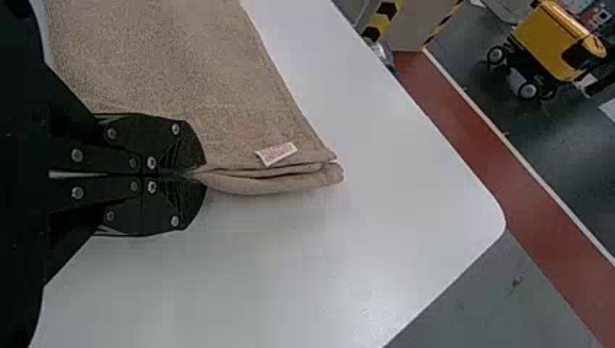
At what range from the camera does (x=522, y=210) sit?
2.03 m

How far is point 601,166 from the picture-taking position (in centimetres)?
314.6

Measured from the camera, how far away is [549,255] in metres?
1.87

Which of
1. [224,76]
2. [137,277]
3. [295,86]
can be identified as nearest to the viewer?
[137,277]

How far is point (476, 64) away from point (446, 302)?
284.9cm

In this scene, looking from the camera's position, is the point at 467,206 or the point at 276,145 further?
the point at 467,206

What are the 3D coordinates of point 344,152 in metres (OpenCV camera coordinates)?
(0.032, -0.019, 0.308)

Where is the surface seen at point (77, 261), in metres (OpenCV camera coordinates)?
(-0.125, 0.047, 0.166)

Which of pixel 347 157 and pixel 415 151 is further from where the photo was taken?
pixel 415 151

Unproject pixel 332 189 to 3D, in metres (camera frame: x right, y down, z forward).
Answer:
(0.018, 0.014, 0.276)

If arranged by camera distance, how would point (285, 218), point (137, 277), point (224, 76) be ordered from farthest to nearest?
point (224, 76)
point (285, 218)
point (137, 277)

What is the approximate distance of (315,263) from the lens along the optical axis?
22.8 cm

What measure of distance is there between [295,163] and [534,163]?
2.90m

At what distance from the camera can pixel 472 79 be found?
3.01 meters

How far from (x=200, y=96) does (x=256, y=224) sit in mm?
119

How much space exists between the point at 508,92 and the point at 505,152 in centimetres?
121.4

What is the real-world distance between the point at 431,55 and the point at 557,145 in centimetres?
147.8

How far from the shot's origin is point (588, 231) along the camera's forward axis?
2.23 meters

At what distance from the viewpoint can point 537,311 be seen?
61.67 inches

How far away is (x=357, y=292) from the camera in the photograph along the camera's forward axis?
229 mm

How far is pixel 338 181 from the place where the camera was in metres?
0.27

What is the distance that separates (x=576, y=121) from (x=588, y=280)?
8.590ft

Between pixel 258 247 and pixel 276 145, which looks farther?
pixel 276 145
